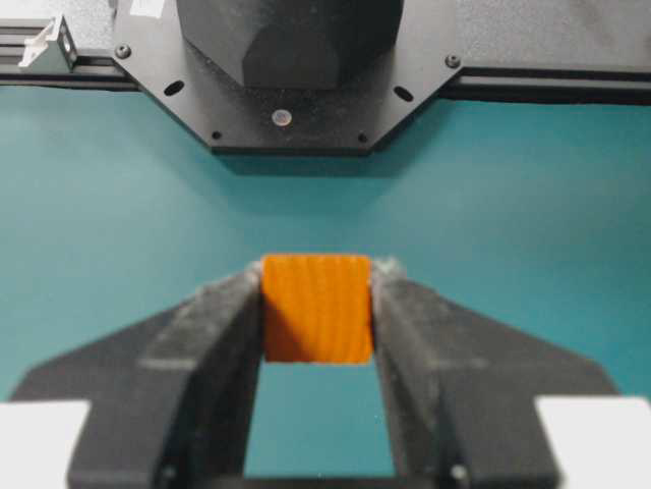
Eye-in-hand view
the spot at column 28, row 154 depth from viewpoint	333 mm
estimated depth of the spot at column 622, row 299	322 mm
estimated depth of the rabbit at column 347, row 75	Can't see any rabbit
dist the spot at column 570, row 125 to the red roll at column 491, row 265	Not in view
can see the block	Yes
